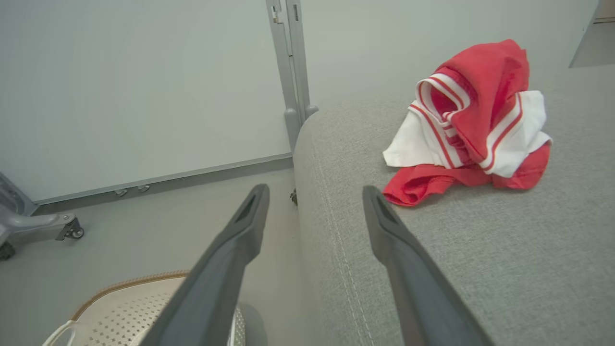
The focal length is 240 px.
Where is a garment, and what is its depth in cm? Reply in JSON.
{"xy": [473, 125], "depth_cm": 19.7}
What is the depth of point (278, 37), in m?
0.607
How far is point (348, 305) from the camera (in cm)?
20.4
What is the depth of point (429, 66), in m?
0.703
